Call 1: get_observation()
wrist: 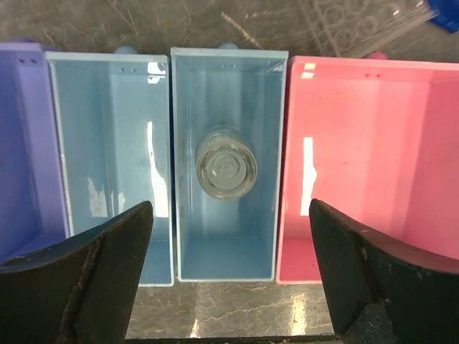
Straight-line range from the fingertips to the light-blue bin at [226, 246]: 12cm.
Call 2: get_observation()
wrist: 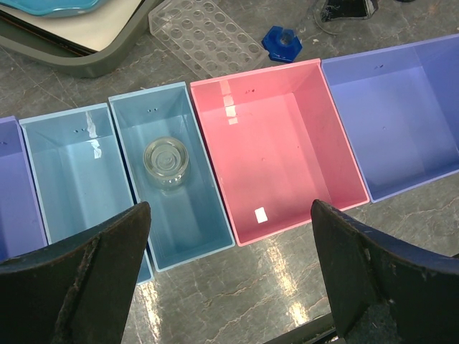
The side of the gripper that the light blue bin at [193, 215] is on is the left.
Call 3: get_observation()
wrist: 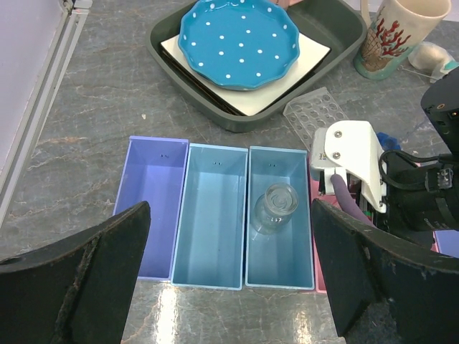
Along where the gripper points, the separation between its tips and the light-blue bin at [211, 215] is 12cm.
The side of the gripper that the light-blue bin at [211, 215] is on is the left.
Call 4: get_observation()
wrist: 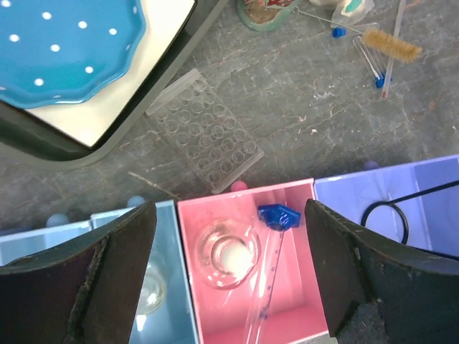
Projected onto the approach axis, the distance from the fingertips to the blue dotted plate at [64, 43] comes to 20cm.
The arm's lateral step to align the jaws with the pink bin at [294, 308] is 8cm to the right.
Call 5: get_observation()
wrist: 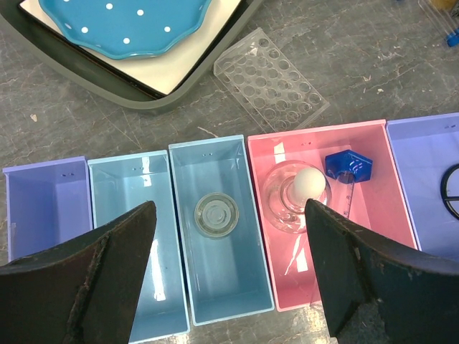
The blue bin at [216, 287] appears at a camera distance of 32cm.
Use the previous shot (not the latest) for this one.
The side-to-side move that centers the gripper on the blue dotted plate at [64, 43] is 17cm to the left.
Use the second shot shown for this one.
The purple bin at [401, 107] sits 38cm from the gripper's fingertips.
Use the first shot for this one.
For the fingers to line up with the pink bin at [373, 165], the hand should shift 14cm to the right.
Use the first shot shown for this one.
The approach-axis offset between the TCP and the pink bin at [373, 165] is 10cm.
